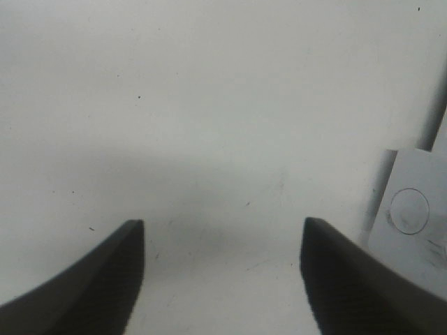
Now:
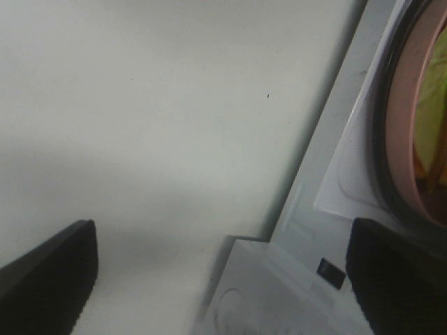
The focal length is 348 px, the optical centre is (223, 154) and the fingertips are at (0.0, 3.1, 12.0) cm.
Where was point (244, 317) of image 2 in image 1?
[425, 208]
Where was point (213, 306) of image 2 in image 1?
[383, 210]
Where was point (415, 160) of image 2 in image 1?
out of view
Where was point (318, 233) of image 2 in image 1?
out of view
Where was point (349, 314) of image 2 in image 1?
out of view
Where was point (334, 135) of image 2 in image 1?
out of view
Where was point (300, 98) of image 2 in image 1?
out of view
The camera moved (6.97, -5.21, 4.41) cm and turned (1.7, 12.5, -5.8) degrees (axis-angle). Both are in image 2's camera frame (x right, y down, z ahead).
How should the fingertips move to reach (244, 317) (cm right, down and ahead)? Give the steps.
In image 1: (425, 208)
Lens distortion: small
Without the rotation = (425, 208) rotated by (-1.7, -12.5, 5.8) degrees = (328, 228)
Disparity in y = 228 − 317 = -89 px
Pixels from centre = 228 − 154 = 74 px
Depth = (focal length × move down − pixels from centre × move ahead) ÷ disparity = (348 × (-5.21) − 74 × 4.41) ÷ (-89) = (-1813.08 − 326.34) ÷ (-89) = -2139.42 ÷ (-89) = 24.0 cm
Right of the camera ≈ 1.5 cm
Down from the camera ≈ 11.1 cm
From the fingertips = (right, down, depth) − fingertips = (1.5, 11.1, 24.0) − (0.0, 3.1, 12.0) = (1.5, 8.0, 12.0) cm
Would the fingertips close on that exact spot? no
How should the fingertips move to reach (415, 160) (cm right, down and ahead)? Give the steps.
In image 1: out of view, so can't triangulate
Depth by eye ≈ 27.1 cm
Right of the camera ≈ 14.8 cm
Down from the camera ≈ 0.5 cm
From the fingertips = (right, down, depth) − fingertips = (14.8, 0.5, 27.1) − (0.0, 3.1, 12.0) = (14.8, -2.6, 15.1) cm
Would the fingertips close on that exact spot? no
